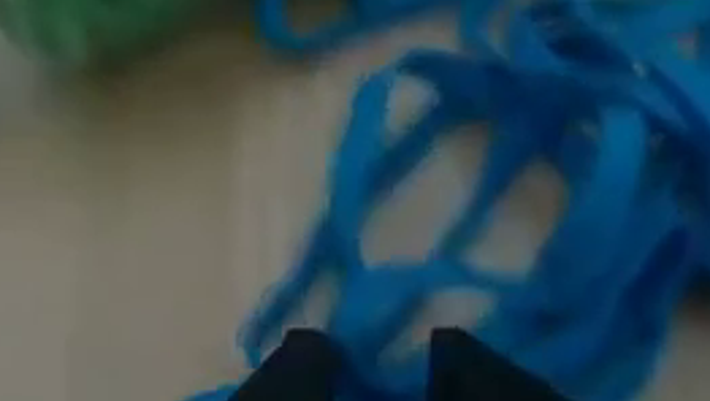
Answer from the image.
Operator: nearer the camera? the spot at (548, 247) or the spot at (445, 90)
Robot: The spot at (548, 247)
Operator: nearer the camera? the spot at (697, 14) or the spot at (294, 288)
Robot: The spot at (294, 288)
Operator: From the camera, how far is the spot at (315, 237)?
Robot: About 13.5 cm
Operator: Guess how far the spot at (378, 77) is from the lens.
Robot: About 14.9 cm
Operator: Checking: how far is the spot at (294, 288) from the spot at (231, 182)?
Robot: About 2.4 cm
